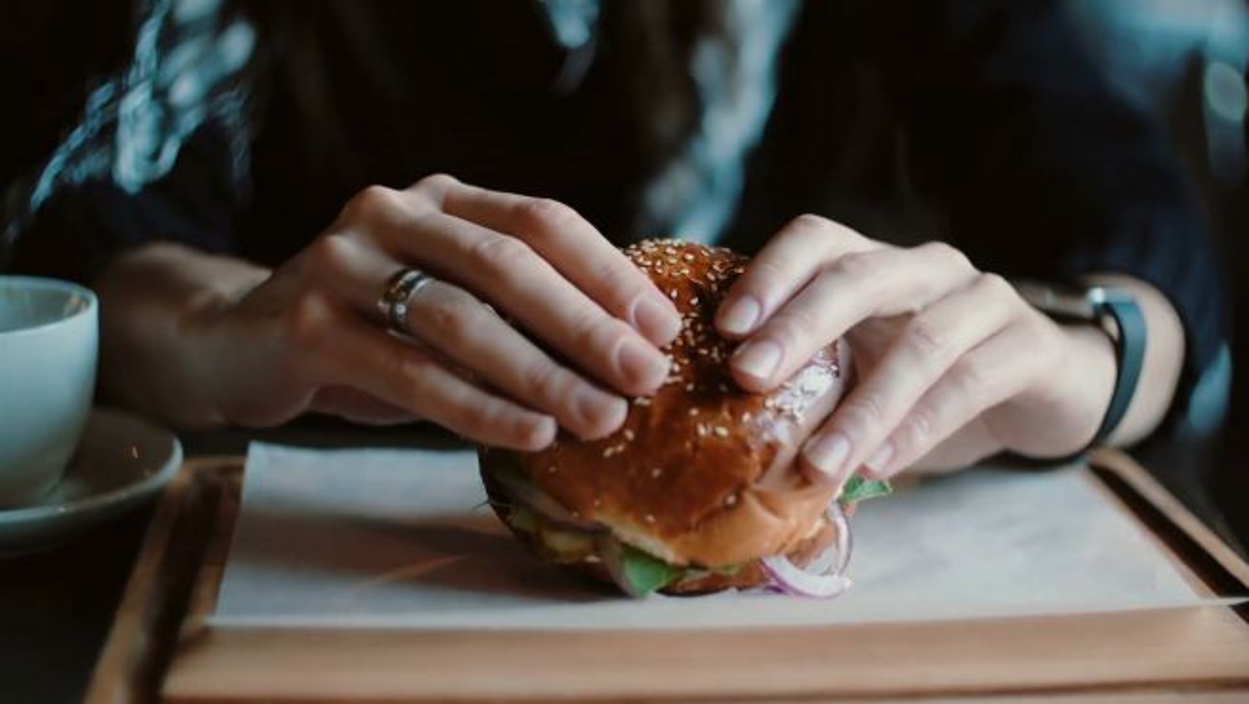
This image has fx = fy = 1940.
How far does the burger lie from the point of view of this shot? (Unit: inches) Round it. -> It's roughly 23 inches from the lens.
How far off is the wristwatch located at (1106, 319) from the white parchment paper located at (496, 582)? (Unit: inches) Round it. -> Approximately 11 inches.
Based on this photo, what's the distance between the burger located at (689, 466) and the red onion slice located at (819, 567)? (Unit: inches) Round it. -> Roughly 3 inches.
